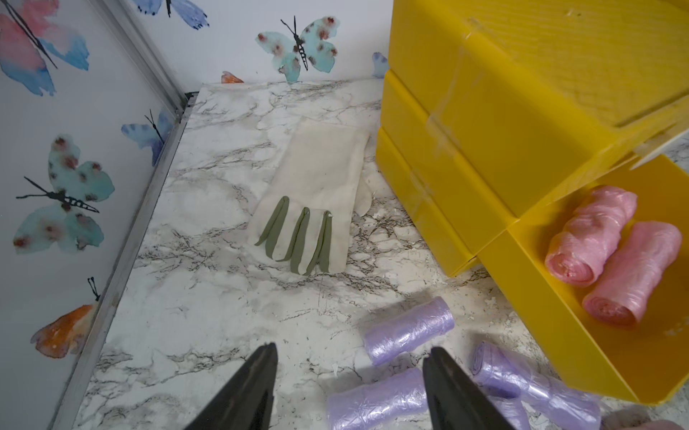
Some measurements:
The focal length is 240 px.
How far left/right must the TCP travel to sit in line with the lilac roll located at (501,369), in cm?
Right: 15.5 centimetres

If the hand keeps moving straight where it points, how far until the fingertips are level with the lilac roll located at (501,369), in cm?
9.0 centimetres

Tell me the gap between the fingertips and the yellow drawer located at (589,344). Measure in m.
0.188 metres

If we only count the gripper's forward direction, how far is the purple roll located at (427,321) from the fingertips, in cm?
12.7 centimetres

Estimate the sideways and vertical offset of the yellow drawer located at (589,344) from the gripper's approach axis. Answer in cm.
Right: 17.0 centimetres and down: 6.2 centimetres

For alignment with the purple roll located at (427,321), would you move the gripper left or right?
Right

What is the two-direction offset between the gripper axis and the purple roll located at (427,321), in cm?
Right: 8.7 centimetres and down: 12.6 centimetres

